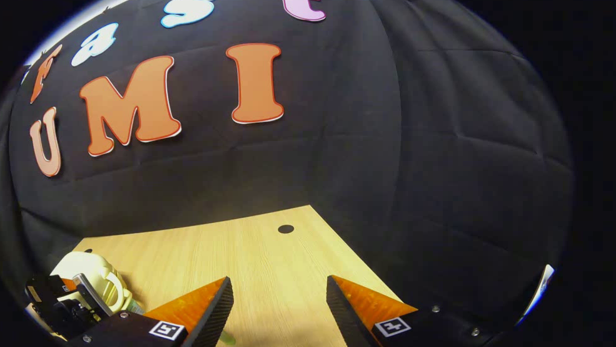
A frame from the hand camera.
Which is nearer in depth, pixel 379,61 or pixel 409,253? Tell me briefly. Pixel 379,61 is closest.
Which is nearer in depth, pixel 368,101 or pixel 278,68? Tell me briefly. Pixel 278,68 is closest.
Which is nearer in depth, pixel 256,129 or pixel 339,175? Tell me briefly. Pixel 256,129 is closest.
How far do you reckon pixel 339,175 is from pixel 419,272? Roughly is fine. Tell me briefly. Roughly 0.55 m in a straight line.
Pixel 409,253 to pixel 256,129, how far? Roughly is fine. Tell me briefly. approx 0.74 m
Please report the distance between the lens and pixel 419,272. Roughly is fine. Tell me briefly. Estimated at 0.61 m.
